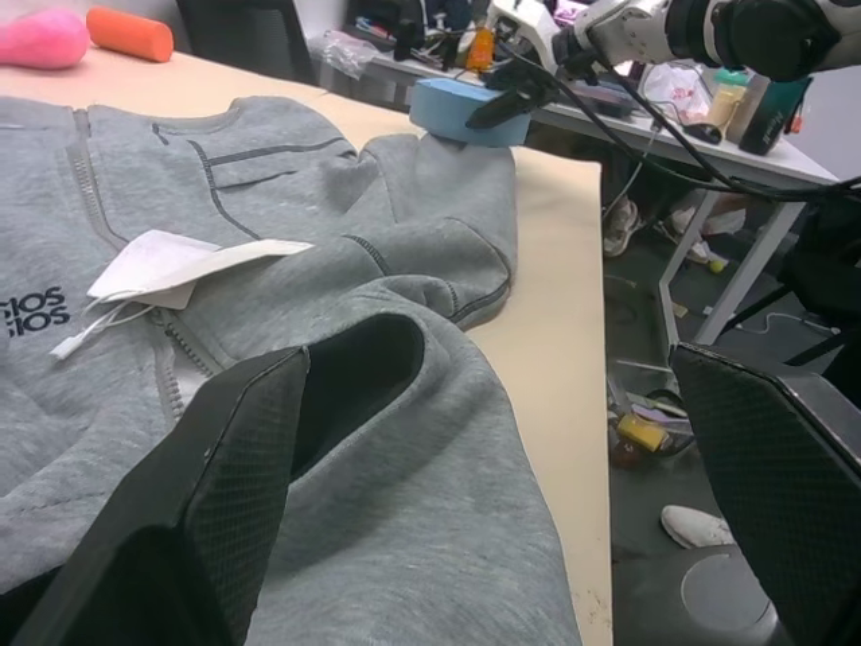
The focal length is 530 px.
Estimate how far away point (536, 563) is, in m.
0.158
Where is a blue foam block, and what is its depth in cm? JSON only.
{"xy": [444, 101], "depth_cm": 49.1}
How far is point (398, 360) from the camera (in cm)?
18.1
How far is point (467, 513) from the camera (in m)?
0.181
